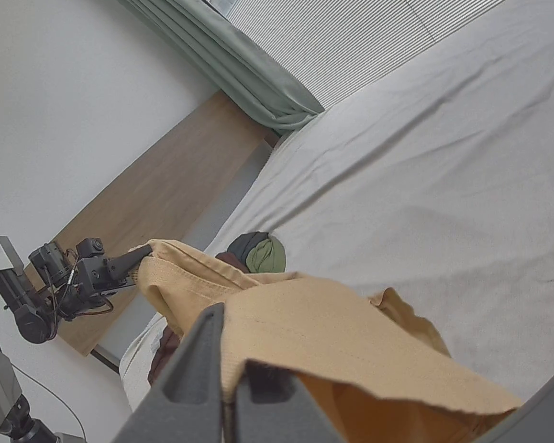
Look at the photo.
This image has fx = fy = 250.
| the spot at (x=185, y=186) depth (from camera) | 108 cm |
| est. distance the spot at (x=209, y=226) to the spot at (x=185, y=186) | 22 cm |
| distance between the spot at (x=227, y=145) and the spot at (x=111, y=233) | 73 cm |
